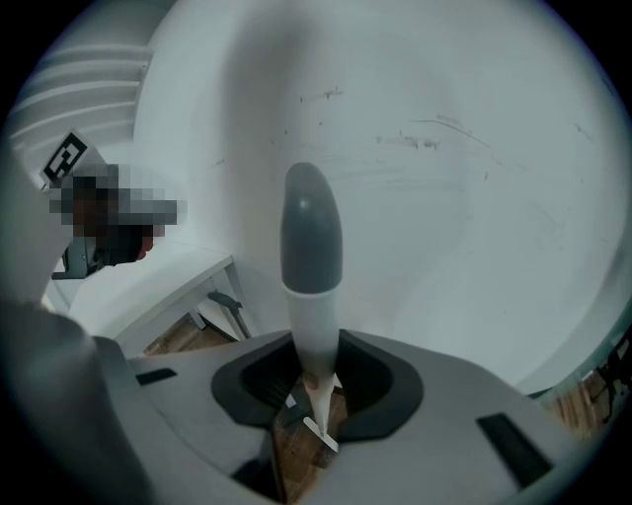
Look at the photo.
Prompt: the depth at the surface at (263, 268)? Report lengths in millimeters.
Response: 372

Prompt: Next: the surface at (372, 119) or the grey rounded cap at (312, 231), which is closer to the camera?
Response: grey rounded cap at (312, 231)

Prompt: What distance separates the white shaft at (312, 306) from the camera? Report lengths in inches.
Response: 2.6

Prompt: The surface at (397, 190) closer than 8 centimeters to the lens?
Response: Nope

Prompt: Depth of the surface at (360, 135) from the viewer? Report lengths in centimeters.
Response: 17.3

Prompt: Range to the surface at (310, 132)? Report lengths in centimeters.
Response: 19.5

